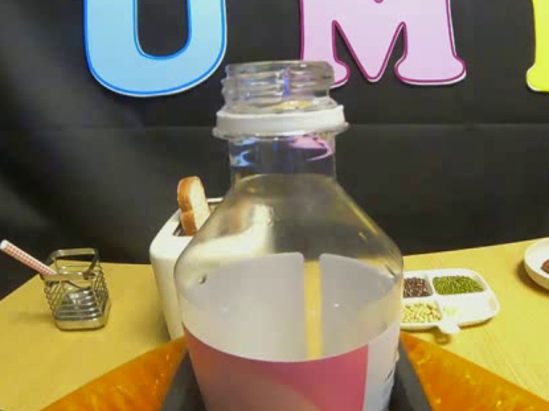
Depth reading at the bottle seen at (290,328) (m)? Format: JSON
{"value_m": 0.098}
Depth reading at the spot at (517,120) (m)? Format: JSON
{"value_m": 0.754}
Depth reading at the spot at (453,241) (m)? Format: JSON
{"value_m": 0.817}
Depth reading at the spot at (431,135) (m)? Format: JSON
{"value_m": 0.750}
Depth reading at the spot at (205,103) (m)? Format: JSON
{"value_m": 0.716}
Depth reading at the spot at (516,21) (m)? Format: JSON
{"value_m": 0.693}
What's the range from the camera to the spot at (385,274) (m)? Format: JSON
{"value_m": 0.104}
